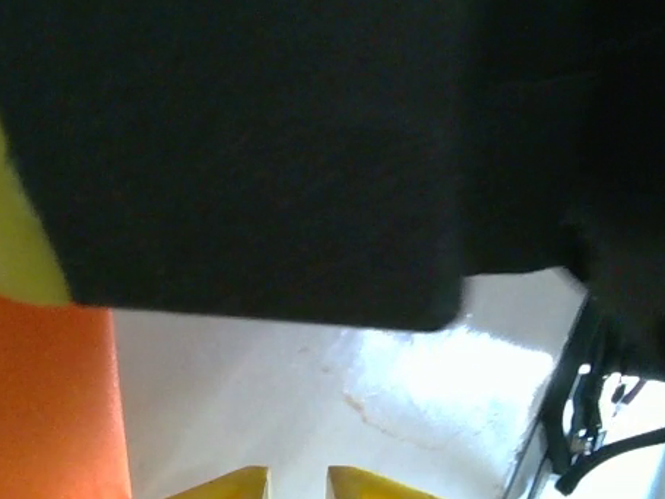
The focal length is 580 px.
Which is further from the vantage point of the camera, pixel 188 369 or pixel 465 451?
pixel 465 451

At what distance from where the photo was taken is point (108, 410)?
0.086m

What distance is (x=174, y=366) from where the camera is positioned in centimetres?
9.7

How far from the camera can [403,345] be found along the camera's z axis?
0.162 m

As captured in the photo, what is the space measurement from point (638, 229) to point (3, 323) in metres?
0.074

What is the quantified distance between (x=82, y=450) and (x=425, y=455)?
123 mm

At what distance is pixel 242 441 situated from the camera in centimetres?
11.3

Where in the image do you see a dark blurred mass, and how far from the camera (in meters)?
[304, 123], 0.037 meters

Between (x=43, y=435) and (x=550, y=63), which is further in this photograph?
(x=43, y=435)

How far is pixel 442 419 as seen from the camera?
0.187 m

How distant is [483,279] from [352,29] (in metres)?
0.178

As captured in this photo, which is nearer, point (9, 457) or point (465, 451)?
point (9, 457)

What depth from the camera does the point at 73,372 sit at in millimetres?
81

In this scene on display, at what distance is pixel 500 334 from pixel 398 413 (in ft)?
0.245

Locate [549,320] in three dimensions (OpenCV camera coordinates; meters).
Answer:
(0.098, 0.033, 0.267)

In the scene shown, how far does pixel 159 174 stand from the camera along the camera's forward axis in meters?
0.036

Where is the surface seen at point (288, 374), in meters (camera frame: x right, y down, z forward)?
(-0.010, 0.027, 0.123)

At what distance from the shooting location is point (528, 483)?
0.886 feet
